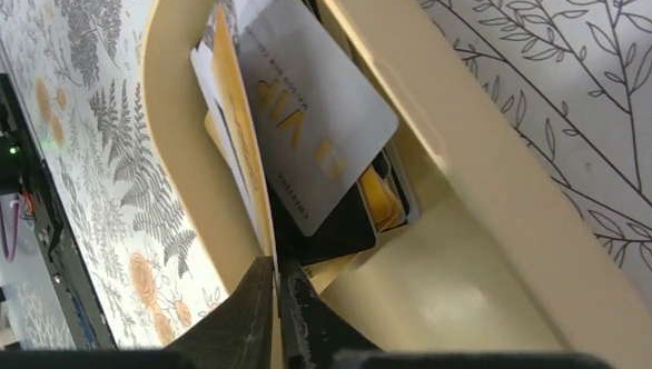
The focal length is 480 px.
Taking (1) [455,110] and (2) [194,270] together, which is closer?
(1) [455,110]

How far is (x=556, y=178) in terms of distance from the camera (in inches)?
5.00

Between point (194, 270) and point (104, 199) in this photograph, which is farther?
point (104, 199)

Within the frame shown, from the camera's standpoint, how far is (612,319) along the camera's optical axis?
0.100m

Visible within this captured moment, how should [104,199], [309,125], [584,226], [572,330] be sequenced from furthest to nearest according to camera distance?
[104,199] → [309,125] → [584,226] → [572,330]

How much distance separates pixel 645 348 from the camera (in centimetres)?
10.4

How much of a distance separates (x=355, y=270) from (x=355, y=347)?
0.095 meters

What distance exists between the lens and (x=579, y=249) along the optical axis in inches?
4.15

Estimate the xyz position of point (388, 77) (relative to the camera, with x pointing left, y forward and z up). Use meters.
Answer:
(-0.013, 0.105, 0.023)

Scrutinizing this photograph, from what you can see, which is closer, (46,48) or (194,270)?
(194,270)

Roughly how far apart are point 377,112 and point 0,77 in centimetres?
52.7

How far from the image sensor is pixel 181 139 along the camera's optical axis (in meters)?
0.187

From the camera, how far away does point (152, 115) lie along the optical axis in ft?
0.604

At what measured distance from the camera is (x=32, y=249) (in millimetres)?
562

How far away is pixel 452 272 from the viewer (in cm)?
14.8

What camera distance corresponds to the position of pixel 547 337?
131mm

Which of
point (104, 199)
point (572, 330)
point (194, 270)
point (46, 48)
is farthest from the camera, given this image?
point (46, 48)

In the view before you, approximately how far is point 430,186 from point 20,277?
0.710 metres

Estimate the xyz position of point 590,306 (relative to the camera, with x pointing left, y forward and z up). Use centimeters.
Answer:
(-5.1, 9.8, -2.4)

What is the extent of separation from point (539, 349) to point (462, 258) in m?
0.031

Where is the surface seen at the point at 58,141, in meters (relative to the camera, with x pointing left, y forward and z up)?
(0.239, 0.410, 0.039)

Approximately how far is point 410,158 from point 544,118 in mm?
38

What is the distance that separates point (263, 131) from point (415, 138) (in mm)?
49
